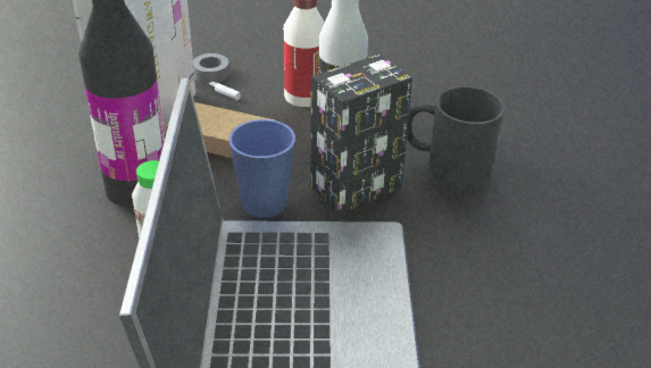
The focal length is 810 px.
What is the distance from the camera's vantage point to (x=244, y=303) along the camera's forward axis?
0.813 m

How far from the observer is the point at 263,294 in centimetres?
82.4

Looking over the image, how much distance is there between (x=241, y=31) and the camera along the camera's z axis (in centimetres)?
128.0

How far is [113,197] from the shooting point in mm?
943

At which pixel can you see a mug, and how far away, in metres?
[461, 141], 0.936 metres

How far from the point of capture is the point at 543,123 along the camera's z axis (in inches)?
43.11

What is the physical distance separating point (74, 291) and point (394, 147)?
0.380 m

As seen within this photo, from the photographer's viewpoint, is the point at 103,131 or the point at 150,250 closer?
the point at 150,250

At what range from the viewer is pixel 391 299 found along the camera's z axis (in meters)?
0.822

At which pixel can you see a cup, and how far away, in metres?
[263, 172], 0.882 metres

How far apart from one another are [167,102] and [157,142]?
14.8cm

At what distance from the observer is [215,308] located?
80.9 centimetres

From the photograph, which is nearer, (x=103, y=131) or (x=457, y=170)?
(x=103, y=131)

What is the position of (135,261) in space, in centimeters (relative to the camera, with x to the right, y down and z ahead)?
(-13.8, 5.7, 59.8)

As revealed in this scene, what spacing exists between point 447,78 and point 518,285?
16.45 inches

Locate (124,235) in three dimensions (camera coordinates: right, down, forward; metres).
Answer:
(-0.223, 0.057, 0.907)

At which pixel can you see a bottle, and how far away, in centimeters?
[118, 80], 83.7 centimeters

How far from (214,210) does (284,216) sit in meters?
0.102

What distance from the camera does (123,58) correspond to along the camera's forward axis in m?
0.828
